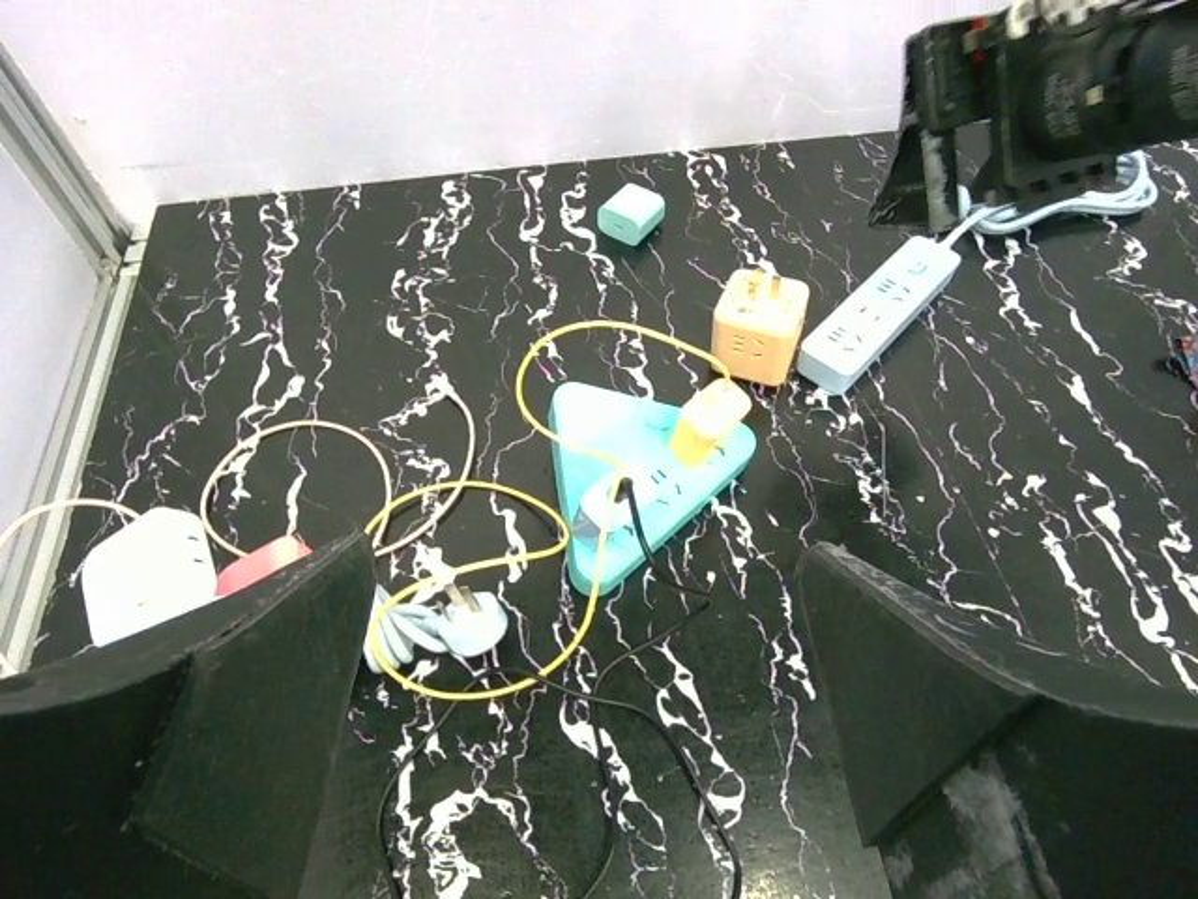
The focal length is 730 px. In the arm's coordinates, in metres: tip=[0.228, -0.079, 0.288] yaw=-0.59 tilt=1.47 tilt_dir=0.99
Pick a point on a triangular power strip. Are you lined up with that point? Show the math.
Triangular power strip: at (622, 426)
Going straight down, the gripper lands at: (600, 799)
Error right in the picture ≈ 0.012 m
Error up in the picture ≈ 0.212 m
Picture right, in the arm's axes = (cos(yaw), sin(yaw)) = (cos(-0.59), sin(-0.59)) = (0.831, -0.556)
Picture up, in the arm's axes = (-sin(yaw), cos(yaw)) = (0.556, 0.831)
Move = error right · picture right + error up · picture up = 0.012 · (0.831, -0.556) + 0.212 · (0.556, 0.831) = (0.128, 0.169) m
Target = tip + move = (0.228, -0.079) + (0.128, 0.169) = (0.356, 0.090) m
Length of the move = √(0.128² + 0.169²) = 0.212 m
Lined up (within 0.02 m)? 0.212 ≥ 0.02, so no
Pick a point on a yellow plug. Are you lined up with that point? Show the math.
Yellow plug: at (708, 416)
Going straight down, the gripper lands at: (600, 799)
Error right in the picture ≈ 0.061 m
Error up in the picture ≈ 0.193 m
Picture right, in the arm's axes = (cos(yaw), sin(yaw)) = (cos(-0.59), sin(-0.59)) = (0.831, -0.556)
Picture up, in the arm's axes = (-sin(yaw), cos(yaw)) = (0.556, 0.831)
Move = error right · picture right + error up · picture up = 0.061 · (0.831, -0.556) + 0.193 · (0.556, 0.831) = (0.158, 0.126) m
Target = tip + move = (0.228, -0.079) + (0.158, 0.126) = (0.386, 0.047) m
Length of the move = √(0.158² + 0.126²) = 0.202 m
Lined up (within 0.02 m)? 0.202 ≥ 0.02, so no
